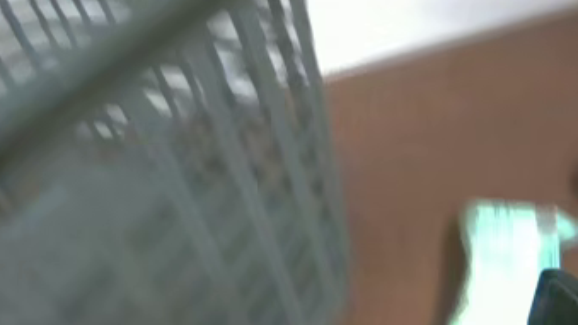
measured fingertip distance to the basket near column 43, row 128:
10 centimetres.
measured fingertip distance to the pale mint packet near column 517, row 233:
31 centimetres.
